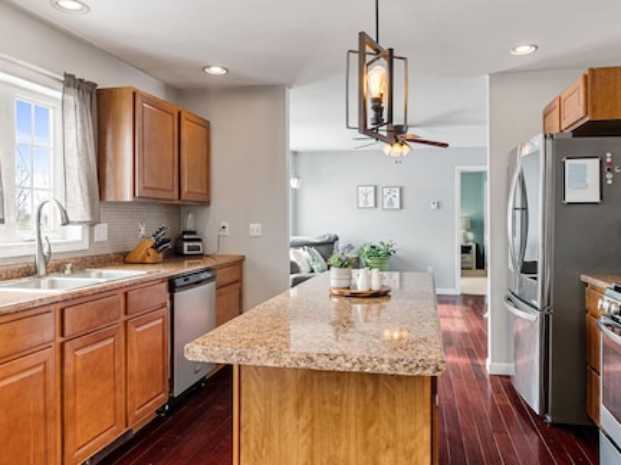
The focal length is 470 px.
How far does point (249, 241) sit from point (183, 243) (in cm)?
55

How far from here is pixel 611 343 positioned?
213 cm

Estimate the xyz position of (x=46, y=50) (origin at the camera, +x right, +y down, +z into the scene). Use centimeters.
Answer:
(-155, -107, 280)

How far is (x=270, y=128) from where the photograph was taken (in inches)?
159

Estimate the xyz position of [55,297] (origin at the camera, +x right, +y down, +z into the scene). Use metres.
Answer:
(-1.09, 0.28, 2.07)

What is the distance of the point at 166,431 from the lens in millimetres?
2819

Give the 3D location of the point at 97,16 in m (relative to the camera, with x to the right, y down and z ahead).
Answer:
(-1.20, -1.22, 2.66)

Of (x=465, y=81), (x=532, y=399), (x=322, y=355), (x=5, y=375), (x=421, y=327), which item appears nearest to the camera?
(x=322, y=355)

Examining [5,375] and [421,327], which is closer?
[421,327]

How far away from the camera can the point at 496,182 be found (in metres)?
3.59

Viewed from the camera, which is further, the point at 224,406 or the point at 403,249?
the point at 403,249

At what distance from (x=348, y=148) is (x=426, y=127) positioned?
185 centimetres

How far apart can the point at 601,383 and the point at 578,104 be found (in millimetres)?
1592

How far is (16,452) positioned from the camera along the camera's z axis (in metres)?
1.92

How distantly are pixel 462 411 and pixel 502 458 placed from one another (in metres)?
0.57

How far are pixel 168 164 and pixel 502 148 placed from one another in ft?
8.38

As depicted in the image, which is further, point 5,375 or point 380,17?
point 380,17

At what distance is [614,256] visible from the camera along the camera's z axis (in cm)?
261

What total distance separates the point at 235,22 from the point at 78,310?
1780mm

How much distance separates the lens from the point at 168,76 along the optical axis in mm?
3829

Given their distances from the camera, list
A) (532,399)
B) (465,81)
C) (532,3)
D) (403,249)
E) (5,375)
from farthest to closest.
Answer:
(403,249), (465,81), (532,399), (532,3), (5,375)

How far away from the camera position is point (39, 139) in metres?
2.92

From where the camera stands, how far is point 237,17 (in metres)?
2.66
